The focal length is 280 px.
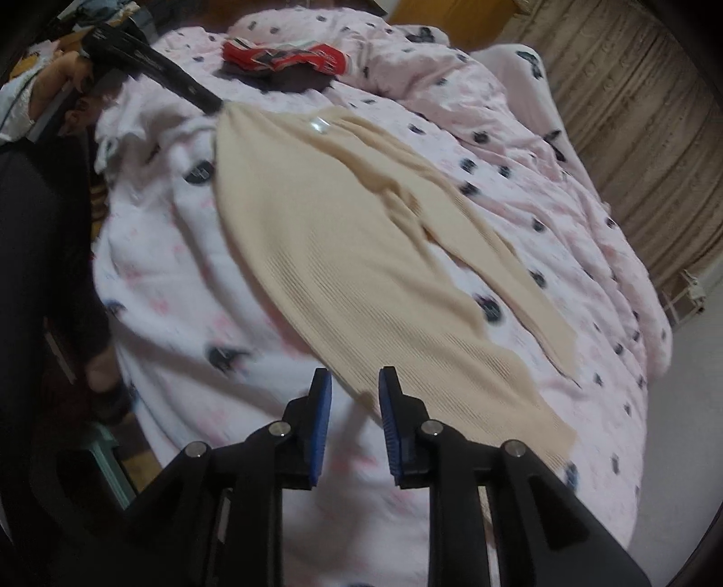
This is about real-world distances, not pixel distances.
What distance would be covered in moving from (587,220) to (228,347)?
2.275 feet

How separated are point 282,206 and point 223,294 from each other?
72mm

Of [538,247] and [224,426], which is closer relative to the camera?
[224,426]

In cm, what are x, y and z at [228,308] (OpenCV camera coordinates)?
(-8.1, 0.3, 16.7)

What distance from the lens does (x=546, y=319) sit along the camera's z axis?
0.887ft

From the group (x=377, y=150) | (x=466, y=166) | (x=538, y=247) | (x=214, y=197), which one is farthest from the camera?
(x=466, y=166)

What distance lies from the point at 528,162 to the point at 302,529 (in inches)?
25.84

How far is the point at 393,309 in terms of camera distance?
0.172m

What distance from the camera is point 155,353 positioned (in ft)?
0.542

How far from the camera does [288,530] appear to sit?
0.454ft

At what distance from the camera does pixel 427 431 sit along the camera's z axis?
0.074 meters

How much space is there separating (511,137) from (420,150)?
228 mm

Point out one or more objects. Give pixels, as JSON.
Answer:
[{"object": "red jersey", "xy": [284, 56]}, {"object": "curtains", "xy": [631, 113]}]

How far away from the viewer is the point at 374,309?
0.168 m

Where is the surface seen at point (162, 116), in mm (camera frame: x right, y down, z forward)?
(-240, -236, 226)

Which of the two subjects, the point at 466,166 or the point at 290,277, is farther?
the point at 466,166

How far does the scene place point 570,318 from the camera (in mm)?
302

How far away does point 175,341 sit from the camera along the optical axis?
0.471 feet
